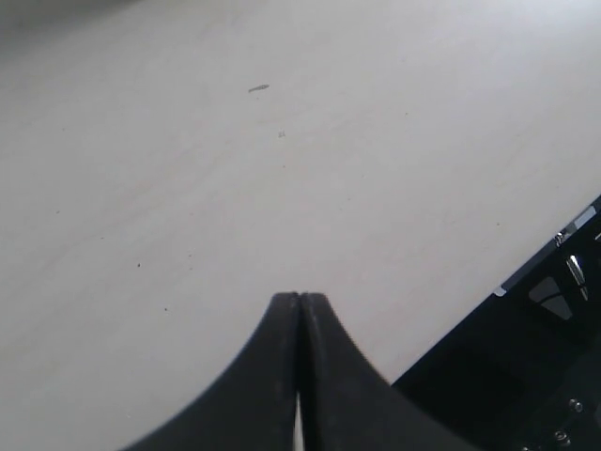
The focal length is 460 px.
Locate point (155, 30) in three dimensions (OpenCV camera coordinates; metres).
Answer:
(-0.084, -0.102, 0.272)

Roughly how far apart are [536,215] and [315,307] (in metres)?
0.304

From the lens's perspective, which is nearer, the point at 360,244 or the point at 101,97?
the point at 101,97

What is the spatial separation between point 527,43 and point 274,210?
9.22 inches

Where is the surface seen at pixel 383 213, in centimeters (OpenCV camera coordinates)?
(5.8, 0.6, 31.4)

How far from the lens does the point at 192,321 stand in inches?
10.82

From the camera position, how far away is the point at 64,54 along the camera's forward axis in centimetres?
25.8

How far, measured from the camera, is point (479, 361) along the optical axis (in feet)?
1.097

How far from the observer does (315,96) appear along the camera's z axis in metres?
0.301

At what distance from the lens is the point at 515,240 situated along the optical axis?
1.136 ft

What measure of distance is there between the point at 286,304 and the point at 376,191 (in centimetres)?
21.5

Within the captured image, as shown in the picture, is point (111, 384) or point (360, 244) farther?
point (360, 244)

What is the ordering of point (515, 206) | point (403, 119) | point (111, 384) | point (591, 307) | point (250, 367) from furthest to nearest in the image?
1. point (591, 307)
2. point (515, 206)
3. point (403, 119)
4. point (111, 384)
5. point (250, 367)

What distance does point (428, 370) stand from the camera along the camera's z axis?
322mm

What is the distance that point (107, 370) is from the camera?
0.261m

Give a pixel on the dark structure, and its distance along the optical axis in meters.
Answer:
(526, 367), 0.346 meters

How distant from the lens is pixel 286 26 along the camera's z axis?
0.296 meters

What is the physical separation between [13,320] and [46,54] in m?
0.145
